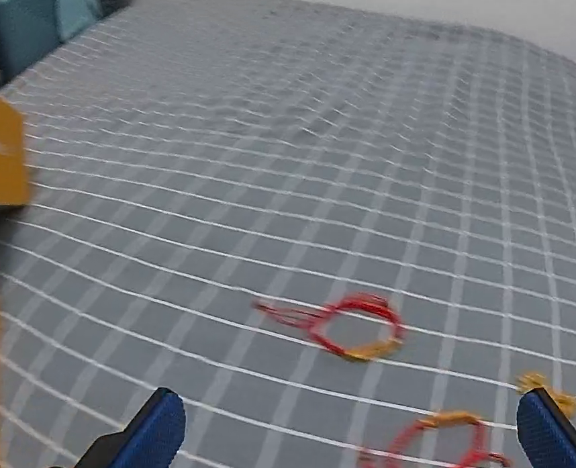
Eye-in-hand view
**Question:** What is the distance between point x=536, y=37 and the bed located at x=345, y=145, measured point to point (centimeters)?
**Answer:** about 71.7 centimeters

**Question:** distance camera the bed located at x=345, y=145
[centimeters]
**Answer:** about 55.2 centimeters

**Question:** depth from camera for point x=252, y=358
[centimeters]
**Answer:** about 29.5 centimeters

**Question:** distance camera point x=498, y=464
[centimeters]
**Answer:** about 21.9 centimeters

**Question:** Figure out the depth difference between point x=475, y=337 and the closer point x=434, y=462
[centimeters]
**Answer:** about 8.0 centimeters

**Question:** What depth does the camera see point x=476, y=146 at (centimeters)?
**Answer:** about 56.7 centimeters

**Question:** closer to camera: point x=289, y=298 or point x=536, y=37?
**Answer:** point x=289, y=298

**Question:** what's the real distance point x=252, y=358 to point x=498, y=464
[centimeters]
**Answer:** about 19.2 centimeters

